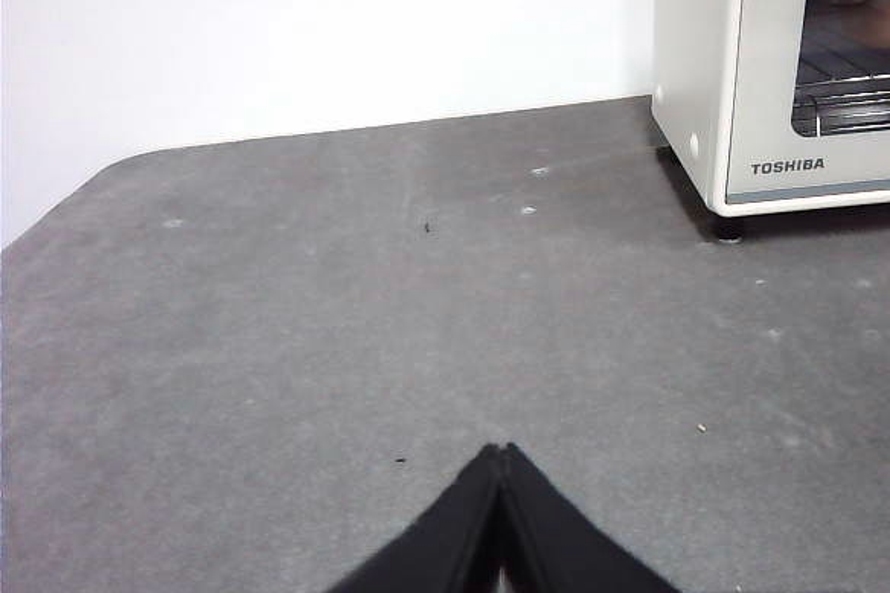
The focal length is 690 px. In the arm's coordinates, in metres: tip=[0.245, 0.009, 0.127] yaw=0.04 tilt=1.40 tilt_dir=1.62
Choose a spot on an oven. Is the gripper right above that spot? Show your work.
Oven: pixel (793, 96)
Where the gripper would land: below the image
Error right in the image ≈ 0.161 m
Error up in the image ≈ 0.300 m
Image right, in the arm's axes = (cos(yaw), sin(yaw)) = (cos(0.04), sin(0.04)) = (0.999, 0.040)
Image up, in the arm's axes = (-sin(yaw), cos(yaw)) = (-0.040, 0.999)
Move = error right * image right + error up * image up = 0.161 * (0.999, 0.040) + 0.300 * (-0.040, 0.999) = (0.149, 0.306) m
New position = tip + move = (0.245, 0.009) + (0.149, 0.306) = (0.394, 0.315) m
Distance to move = sqrt(0.149^2 + 0.306^2) = 0.340 m
Lined up (within 0.02 m)? 0.340 >= 0.02, so no
